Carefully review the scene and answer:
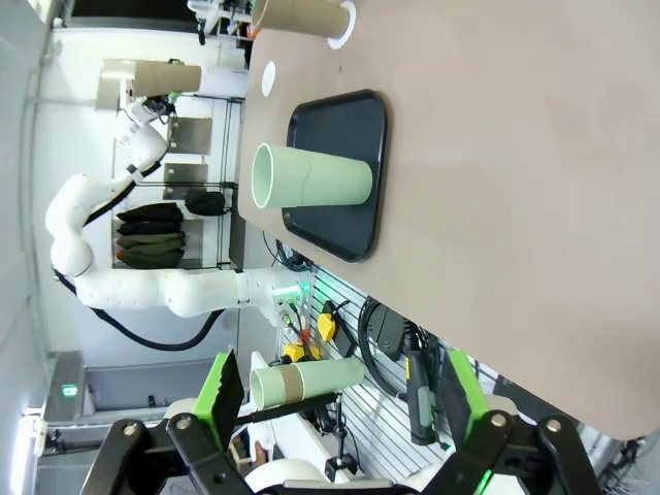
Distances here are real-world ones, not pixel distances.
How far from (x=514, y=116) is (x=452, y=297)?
0.695 ft

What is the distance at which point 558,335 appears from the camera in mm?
293

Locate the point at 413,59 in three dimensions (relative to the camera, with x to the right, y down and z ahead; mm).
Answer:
(109, -266, 442)

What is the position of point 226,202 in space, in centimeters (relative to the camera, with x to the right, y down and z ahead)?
(-127.7, -67.6, 436.3)

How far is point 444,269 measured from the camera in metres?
0.42

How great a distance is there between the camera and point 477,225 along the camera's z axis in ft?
1.23

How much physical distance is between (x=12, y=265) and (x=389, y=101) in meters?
4.11

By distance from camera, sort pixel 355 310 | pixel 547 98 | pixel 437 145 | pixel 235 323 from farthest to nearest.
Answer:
pixel 235 323 → pixel 355 310 → pixel 437 145 → pixel 547 98

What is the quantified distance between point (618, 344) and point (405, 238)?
295mm

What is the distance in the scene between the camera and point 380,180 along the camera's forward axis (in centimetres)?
51.2

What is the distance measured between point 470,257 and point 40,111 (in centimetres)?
458.9

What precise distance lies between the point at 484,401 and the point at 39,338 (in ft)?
16.58

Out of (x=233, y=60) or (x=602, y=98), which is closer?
(x=602, y=98)

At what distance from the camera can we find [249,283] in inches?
40.17

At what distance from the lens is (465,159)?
38.4 cm

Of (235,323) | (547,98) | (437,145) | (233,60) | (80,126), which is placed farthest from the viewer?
(235,323)

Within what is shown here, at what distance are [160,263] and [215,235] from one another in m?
0.87

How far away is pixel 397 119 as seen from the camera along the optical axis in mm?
478

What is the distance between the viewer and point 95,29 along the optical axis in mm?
2990

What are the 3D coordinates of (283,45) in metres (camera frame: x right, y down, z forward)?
(-0.122, -0.532, 0.823)

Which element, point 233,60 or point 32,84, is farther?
point 233,60

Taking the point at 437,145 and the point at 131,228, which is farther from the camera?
the point at 131,228

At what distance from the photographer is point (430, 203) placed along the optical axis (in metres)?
0.44
